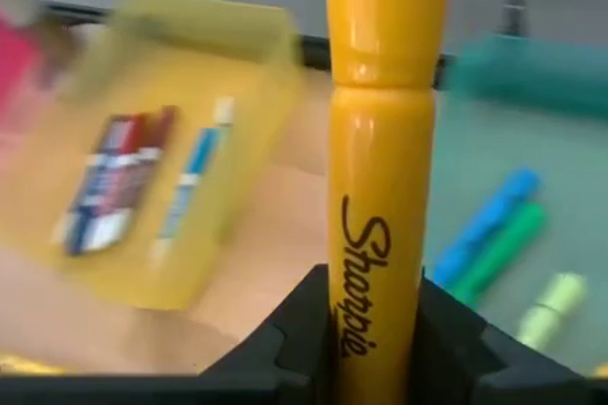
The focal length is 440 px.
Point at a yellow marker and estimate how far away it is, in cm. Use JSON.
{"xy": [387, 10], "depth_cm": 5.8}
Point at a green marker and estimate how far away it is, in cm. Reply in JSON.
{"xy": [522, 227], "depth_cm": 27.1}
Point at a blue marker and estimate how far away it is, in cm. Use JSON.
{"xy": [519, 186], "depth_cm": 28.2}
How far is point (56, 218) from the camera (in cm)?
39.3
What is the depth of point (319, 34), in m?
0.399
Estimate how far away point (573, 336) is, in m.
0.250
